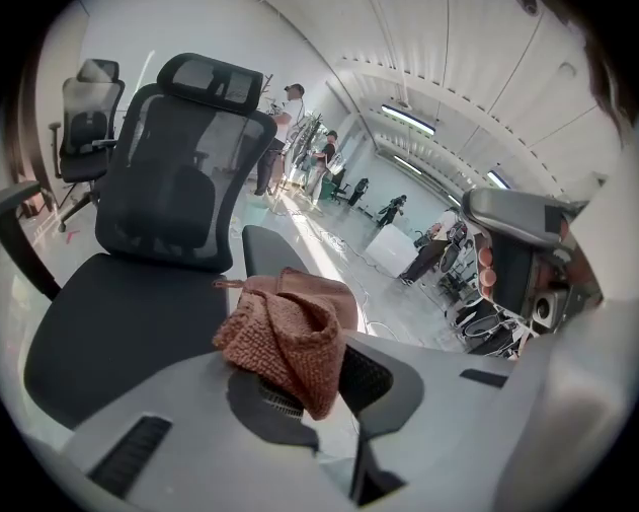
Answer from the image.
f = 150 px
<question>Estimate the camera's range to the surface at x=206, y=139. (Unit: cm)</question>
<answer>approx. 32.8 cm</answer>
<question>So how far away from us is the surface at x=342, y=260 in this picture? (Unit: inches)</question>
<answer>approx. 79.9 in</answer>
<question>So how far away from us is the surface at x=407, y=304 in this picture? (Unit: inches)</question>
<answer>approx. 79.8 in</answer>
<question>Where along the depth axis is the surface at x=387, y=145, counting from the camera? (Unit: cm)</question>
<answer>approx. 439.7 cm</answer>
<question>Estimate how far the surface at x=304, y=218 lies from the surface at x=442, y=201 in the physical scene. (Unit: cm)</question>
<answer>approx. 460.0 cm</answer>
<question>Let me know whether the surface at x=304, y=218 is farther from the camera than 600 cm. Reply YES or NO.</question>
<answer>NO</answer>
